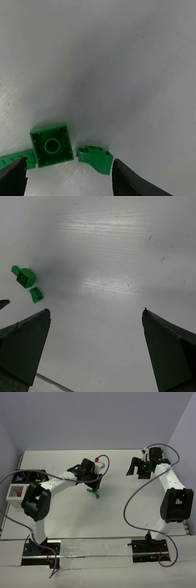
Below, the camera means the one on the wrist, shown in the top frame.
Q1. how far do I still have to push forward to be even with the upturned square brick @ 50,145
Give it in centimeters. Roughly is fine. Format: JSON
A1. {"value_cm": 4}

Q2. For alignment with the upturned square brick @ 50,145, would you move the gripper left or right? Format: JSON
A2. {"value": "left"}

